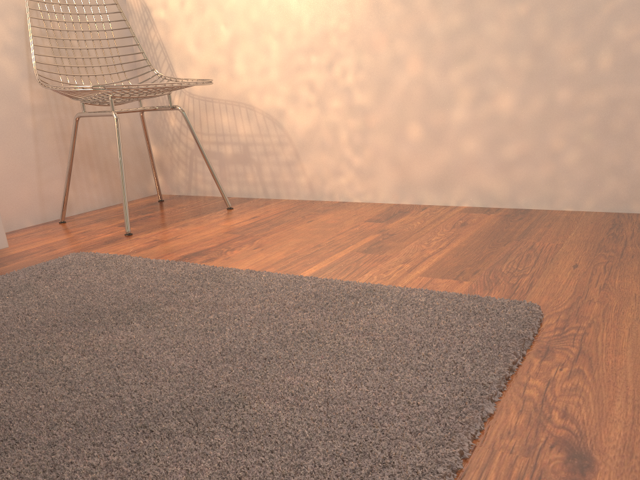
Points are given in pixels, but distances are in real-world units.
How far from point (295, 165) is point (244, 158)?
25 cm

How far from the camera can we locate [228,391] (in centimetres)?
84

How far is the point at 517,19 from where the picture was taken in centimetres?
186

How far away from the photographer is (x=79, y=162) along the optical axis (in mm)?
2426

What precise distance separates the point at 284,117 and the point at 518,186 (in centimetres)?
91

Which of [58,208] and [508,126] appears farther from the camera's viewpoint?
[58,208]

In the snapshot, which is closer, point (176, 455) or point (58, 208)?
point (176, 455)

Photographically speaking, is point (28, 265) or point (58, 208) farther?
point (58, 208)

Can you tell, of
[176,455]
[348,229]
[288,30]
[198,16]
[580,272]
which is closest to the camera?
[176,455]

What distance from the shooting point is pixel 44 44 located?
2.28 metres

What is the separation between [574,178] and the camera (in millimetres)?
1879

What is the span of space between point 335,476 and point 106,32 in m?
2.35

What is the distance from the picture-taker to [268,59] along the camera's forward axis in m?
2.33

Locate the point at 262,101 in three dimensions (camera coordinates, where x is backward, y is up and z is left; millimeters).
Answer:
(-2385, 531, 223)

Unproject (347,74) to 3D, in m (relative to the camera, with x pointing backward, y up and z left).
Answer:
(-2.18, 0.58, -0.10)

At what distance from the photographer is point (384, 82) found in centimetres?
212

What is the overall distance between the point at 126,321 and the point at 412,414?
0.62 meters

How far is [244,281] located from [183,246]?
1.66 ft

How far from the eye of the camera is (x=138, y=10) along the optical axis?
8.47 ft

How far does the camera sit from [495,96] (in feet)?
6.37

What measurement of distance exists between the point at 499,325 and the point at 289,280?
49 cm

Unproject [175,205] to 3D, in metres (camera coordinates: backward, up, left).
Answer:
(-2.47, 0.14, 0.59)

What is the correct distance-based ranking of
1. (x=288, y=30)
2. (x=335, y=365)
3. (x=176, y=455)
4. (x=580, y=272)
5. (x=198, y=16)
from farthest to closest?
(x=198, y=16)
(x=288, y=30)
(x=580, y=272)
(x=335, y=365)
(x=176, y=455)
